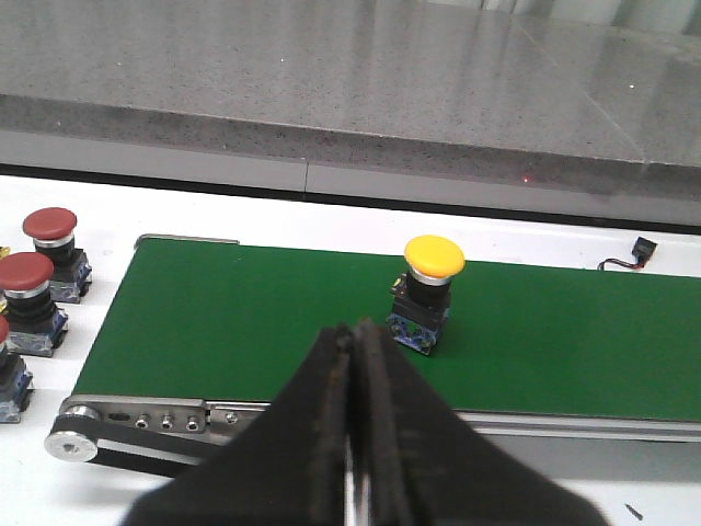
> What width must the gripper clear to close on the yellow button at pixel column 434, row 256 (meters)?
My estimate is 0.037 meters.
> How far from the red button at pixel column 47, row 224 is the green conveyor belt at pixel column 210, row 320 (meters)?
Looks like 0.161 meters.
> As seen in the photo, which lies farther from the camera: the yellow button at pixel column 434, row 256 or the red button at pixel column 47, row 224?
The red button, by depth.
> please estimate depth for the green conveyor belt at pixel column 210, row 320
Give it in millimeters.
I'd say 367 millimeters.
